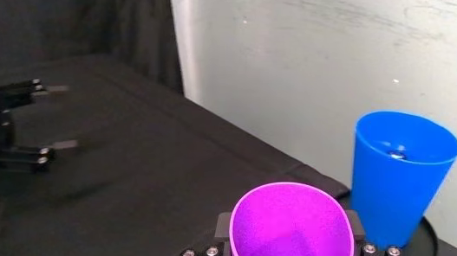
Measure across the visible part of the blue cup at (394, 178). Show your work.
Actual size ≈ 5.3 cm
Opposite edges: (353, 155), (432, 199)
Size in pixels = √((432 - 353)² + (199 - 155)²) = 90 px
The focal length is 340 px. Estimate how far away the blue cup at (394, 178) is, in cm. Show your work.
Depth = focal length × actual size / size in pixels = 340 × 5.3 / 90 = 20.0 cm
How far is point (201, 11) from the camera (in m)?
0.97
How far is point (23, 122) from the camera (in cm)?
52.5
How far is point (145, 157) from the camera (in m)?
0.46
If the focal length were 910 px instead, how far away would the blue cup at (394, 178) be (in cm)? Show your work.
Depth = focal length × actual size / size in pixels = 910 × 5.3 / 90 = 53.6 cm
